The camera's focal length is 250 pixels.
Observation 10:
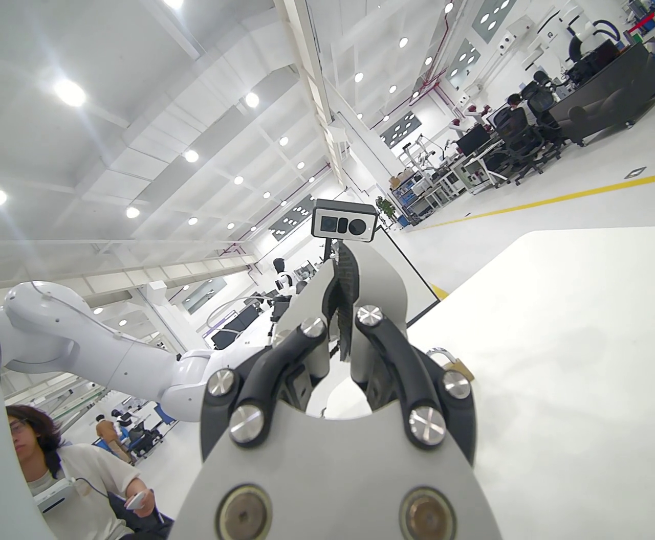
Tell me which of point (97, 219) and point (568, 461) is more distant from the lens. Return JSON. {"result": "point (97, 219)"}
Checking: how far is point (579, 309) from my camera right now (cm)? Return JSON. {"result_cm": 28.1}
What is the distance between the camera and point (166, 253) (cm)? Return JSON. {"result_cm": 556.0}
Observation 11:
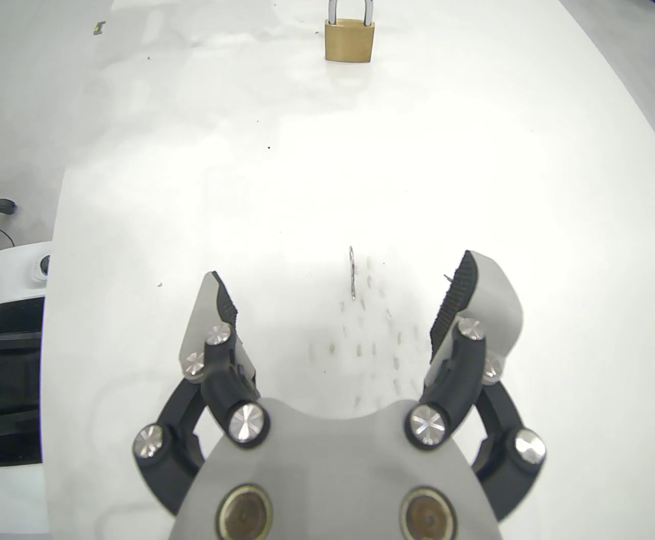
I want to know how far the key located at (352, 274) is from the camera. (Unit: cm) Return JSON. {"result_cm": 17.0}
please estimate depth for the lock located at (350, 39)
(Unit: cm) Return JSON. {"result_cm": 22.0}
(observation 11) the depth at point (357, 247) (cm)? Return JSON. {"result_cm": 17.6}
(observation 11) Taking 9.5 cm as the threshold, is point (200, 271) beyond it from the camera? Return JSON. {"result": true}
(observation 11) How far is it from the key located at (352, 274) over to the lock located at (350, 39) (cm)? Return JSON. {"result_cm": 22.3}
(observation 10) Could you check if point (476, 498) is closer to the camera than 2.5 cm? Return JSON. {"result": false}
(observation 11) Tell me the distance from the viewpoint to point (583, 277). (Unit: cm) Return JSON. {"result_cm": 17.3}
